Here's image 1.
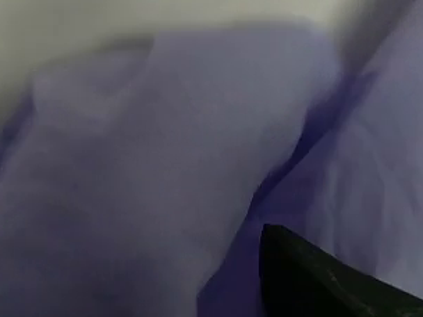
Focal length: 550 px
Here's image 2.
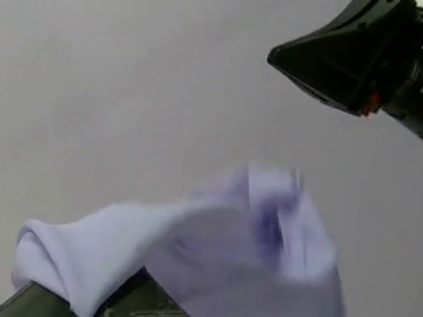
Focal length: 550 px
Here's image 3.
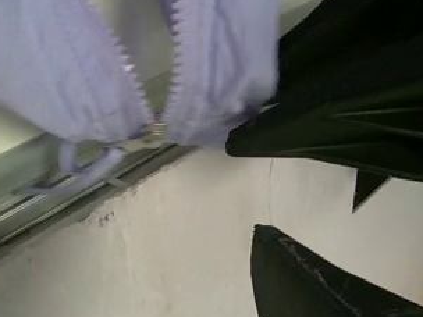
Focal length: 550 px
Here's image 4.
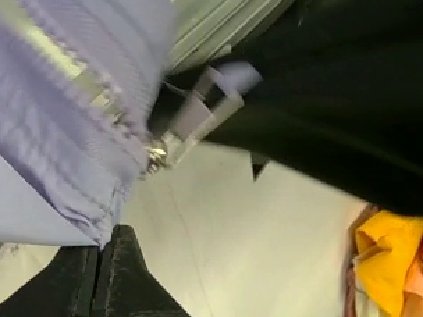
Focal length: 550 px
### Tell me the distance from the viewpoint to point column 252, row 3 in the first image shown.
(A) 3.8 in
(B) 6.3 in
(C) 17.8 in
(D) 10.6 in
B

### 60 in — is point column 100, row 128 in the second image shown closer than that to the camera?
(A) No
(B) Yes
B

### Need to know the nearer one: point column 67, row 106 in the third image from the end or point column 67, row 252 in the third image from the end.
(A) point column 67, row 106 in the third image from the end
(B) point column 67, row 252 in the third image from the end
B

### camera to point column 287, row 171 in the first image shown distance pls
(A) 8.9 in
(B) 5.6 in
B

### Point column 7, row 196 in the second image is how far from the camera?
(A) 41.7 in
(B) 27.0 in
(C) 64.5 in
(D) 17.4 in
A

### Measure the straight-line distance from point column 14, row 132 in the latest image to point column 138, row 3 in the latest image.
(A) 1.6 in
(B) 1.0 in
A

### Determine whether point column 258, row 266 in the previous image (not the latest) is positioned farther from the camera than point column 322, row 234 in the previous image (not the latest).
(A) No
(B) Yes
A

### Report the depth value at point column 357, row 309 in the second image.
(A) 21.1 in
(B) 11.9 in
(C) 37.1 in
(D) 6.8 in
C

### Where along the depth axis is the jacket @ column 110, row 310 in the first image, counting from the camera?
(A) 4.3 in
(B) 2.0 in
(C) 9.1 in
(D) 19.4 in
A

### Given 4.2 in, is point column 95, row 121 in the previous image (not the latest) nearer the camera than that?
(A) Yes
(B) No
B

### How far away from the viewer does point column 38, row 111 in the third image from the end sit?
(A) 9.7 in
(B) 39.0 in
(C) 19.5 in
B

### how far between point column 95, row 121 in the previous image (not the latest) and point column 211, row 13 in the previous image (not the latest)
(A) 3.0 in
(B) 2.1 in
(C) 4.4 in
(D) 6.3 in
B

